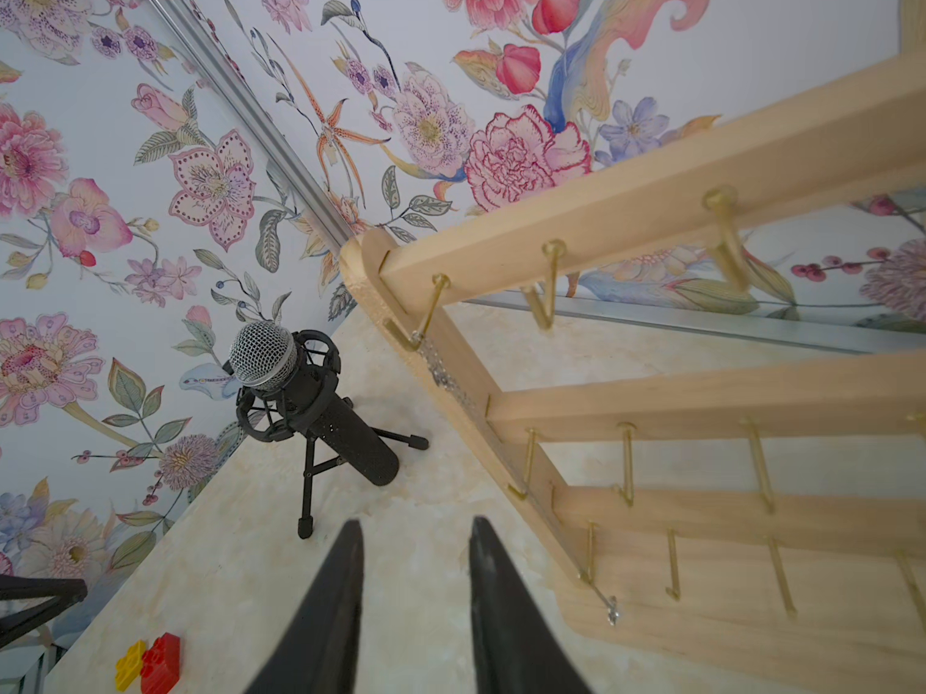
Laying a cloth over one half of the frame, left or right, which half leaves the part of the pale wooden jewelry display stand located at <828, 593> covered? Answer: Right
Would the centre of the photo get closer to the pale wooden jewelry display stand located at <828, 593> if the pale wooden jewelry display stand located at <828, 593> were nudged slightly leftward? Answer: Yes
